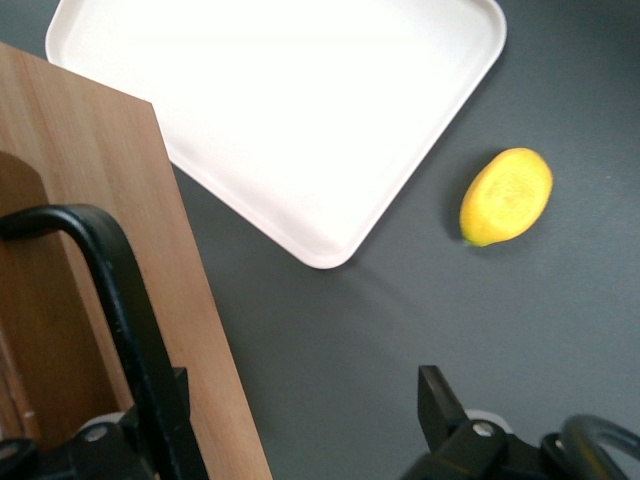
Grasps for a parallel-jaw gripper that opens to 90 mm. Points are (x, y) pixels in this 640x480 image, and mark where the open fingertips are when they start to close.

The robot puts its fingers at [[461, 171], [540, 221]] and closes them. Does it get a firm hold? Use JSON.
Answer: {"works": true}

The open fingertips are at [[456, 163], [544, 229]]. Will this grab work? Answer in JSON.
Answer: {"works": true}

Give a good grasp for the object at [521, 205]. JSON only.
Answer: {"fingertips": [[458, 177], [541, 219]]}

